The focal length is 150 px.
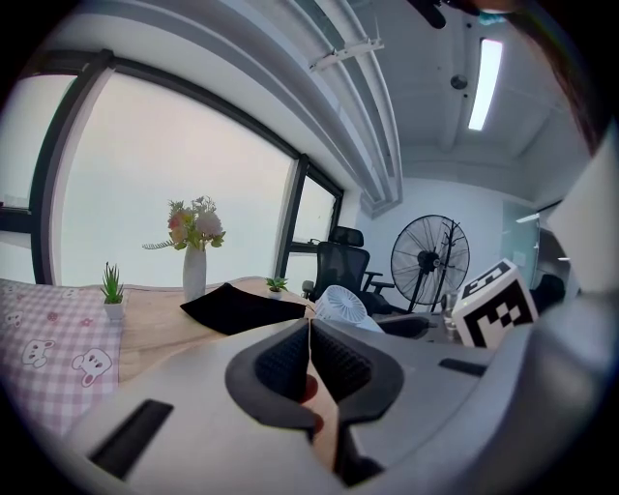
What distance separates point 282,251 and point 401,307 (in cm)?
248.3

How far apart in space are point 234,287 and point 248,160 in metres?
0.95

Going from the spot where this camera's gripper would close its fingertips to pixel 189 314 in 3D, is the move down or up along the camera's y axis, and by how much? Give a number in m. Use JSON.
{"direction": "down", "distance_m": 0.136}

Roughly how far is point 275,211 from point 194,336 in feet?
3.89

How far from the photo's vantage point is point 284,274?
4.674 feet

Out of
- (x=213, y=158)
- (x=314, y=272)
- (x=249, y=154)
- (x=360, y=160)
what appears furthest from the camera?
(x=314, y=272)

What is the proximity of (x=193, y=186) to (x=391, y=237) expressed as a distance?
9.708ft

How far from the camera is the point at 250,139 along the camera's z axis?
37.02 inches

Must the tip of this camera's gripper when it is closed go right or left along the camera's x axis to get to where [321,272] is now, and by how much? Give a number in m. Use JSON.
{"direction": "right", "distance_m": 0.104}

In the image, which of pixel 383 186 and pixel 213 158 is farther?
pixel 383 186

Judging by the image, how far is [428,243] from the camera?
1.10m

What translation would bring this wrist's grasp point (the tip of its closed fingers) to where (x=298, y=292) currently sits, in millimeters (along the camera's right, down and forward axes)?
(-153, 520, 1689)

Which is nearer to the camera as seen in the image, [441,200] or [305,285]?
[305,285]

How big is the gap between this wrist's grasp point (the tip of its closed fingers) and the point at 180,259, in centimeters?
102.8

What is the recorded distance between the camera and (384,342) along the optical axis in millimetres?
61

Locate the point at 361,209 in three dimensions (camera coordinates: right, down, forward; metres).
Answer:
(0.797, -0.593, 2.152)

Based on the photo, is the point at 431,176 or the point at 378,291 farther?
the point at 431,176

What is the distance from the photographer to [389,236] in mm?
2611

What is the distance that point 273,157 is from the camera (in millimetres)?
1147

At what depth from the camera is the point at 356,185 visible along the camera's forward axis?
178.7 cm

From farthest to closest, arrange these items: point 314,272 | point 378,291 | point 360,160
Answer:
point 314,272 → point 360,160 → point 378,291

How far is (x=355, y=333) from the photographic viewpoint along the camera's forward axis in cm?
7.7

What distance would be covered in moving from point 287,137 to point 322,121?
0.33 meters

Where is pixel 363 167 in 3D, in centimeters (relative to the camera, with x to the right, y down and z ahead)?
(69.7, -104.4, 170.6)

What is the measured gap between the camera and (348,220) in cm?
204.1

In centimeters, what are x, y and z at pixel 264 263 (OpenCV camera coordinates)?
(-42.5, 15.1, 133.0)

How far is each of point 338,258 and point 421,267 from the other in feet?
2.57
